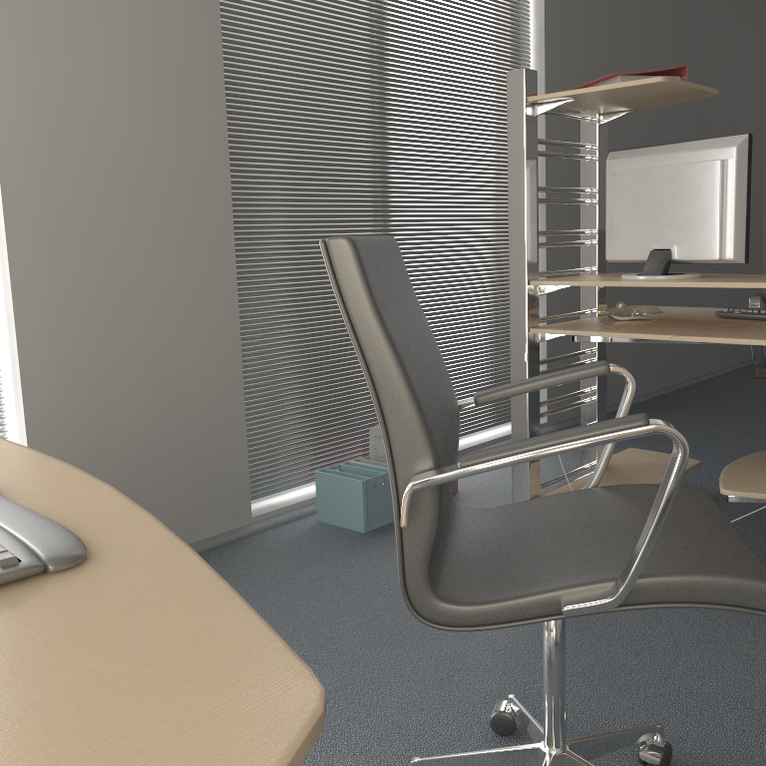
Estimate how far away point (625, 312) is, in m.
3.206
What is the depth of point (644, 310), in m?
3.362
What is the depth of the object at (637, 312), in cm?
311.1
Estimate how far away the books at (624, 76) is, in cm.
288.5
